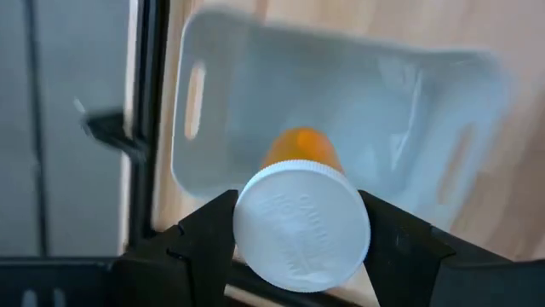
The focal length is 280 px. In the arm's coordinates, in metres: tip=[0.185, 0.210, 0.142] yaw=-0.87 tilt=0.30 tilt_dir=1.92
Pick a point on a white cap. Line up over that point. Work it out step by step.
White cap: pixel (300, 226)
Where the gripper would land: (299, 203)
Offset right in the picture ≈ 0.004 m
Offset up in the picture ≈ 0.002 m
Picture right, in the arm's axes = (cos(yaw), sin(yaw)) = (cos(-0.87), sin(-0.87)) = (0.645, -0.764)
Picture up, in the arm's axes = (-sin(yaw), cos(yaw)) = (0.764, 0.645)
Move = offset right * picture right + offset up * picture up = 0.004 * (0.645, -0.764) + 0.002 * (0.764, 0.645) = (0.004, -0.002) m
New position = tip + move = (0.185, 0.210) + (0.004, -0.002) = (0.189, 0.208) m
Length of the move = sqrt(0.004^2 + (-0.002)^2) = 0.004 m
Lined up before moving (within 0.02 m)? 0.004 < 0.02, so yes
